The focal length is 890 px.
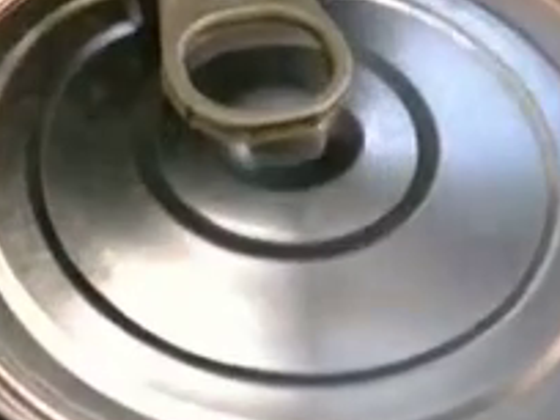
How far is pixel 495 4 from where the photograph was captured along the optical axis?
0.112 metres

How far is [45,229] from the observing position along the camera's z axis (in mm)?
90

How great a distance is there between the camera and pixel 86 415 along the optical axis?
0.259 ft

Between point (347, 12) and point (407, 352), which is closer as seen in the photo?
point (407, 352)

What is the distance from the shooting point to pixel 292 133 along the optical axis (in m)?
0.096

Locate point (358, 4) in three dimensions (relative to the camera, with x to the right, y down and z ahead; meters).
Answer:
(0.009, -0.024, 0.111)

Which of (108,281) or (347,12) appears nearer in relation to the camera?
(108,281)

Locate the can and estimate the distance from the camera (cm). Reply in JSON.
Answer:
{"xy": [303, 220], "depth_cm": 9.4}

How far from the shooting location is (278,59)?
101 millimetres

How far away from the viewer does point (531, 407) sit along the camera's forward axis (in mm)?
84

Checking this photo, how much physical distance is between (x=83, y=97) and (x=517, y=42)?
51 mm

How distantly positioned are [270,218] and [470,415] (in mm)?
28

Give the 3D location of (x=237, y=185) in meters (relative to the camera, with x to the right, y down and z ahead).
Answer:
(-0.005, -0.002, 0.095)

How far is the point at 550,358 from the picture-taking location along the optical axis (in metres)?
0.087

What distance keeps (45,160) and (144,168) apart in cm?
1.1

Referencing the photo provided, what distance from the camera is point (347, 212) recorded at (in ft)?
0.312
